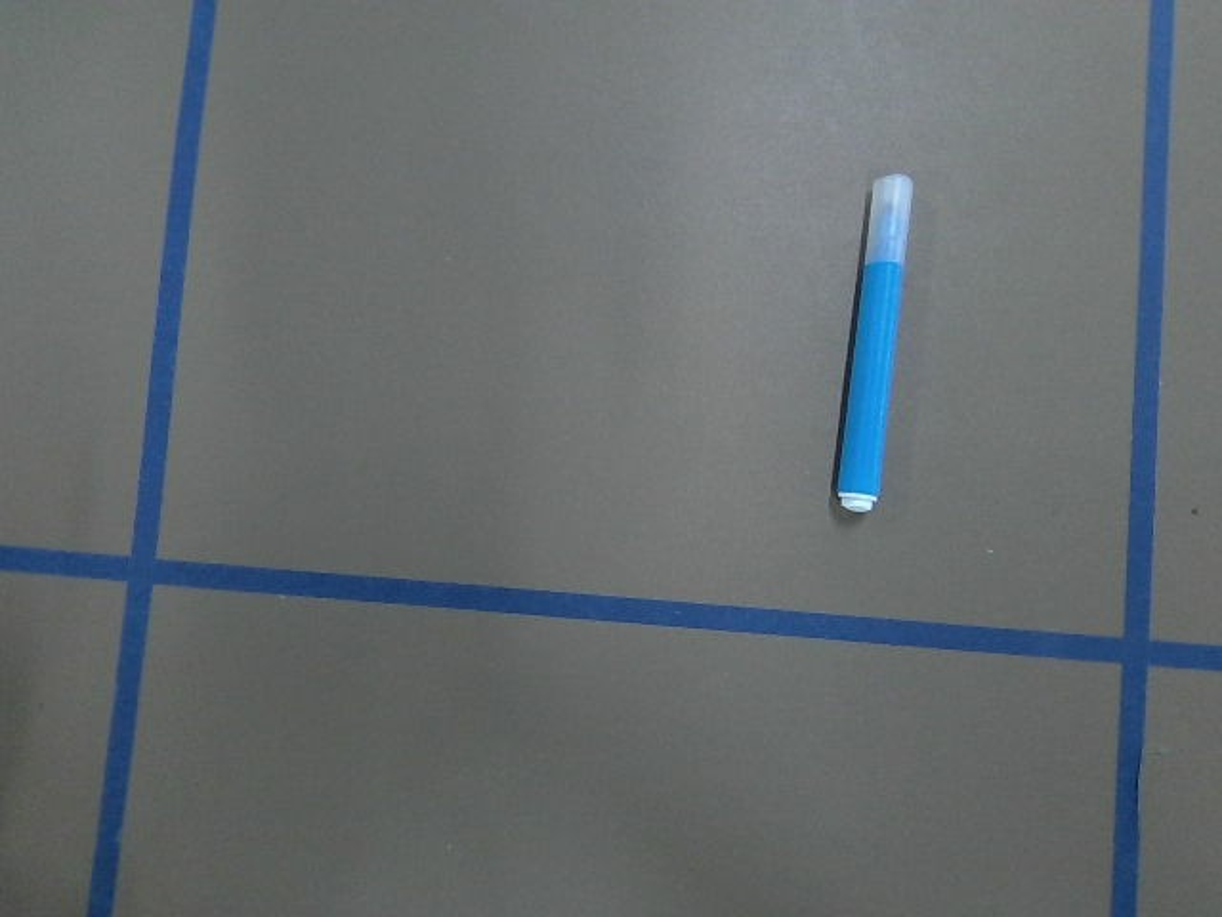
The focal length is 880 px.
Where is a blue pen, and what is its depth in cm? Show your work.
Pixel: (863, 447)
Edge pixels: (856, 511), (893, 175)
Size in the image = √((893 - 856)² + (511 - 175)²) = 338 px
True size ≈ 13.4 cm
Distance from the camera = focal length · true size / size in the image = 880 · 13.4 / 338 = 34.9 cm
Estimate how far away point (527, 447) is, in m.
0.353
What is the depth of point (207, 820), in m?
0.343
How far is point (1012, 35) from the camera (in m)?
0.365
